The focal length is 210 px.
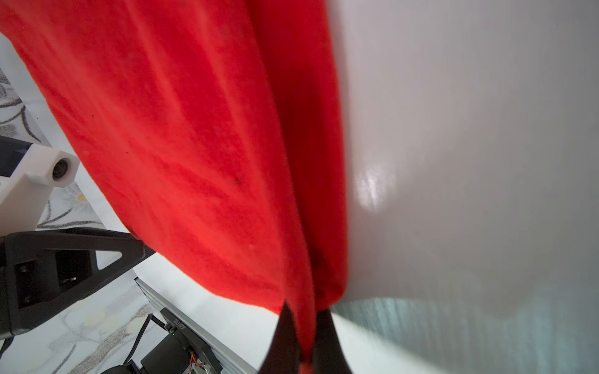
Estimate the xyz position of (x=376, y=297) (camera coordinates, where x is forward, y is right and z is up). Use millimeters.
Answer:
(76, 28, -38)

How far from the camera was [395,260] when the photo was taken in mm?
64

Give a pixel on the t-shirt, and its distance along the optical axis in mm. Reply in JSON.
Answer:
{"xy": [181, 146], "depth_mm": 76}

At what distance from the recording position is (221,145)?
6.7cm

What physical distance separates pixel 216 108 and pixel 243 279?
0.282ft

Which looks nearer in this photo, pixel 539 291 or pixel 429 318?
pixel 539 291

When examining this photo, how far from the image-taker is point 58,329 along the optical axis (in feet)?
1.66

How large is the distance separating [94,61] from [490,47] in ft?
0.45

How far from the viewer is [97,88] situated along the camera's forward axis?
0.325 ft

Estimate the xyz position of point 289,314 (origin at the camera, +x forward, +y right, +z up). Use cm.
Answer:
(7.7, -0.4, -4.5)

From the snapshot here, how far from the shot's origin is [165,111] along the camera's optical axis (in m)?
0.07

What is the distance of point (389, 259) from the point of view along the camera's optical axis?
6.5 centimetres

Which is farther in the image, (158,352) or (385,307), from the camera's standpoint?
(158,352)

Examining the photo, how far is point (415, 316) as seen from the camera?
7.0cm

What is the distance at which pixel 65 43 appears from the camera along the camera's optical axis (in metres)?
0.10

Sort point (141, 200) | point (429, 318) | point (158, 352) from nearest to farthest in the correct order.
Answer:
point (429, 318) → point (141, 200) → point (158, 352)

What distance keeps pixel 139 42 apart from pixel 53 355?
31.71 inches
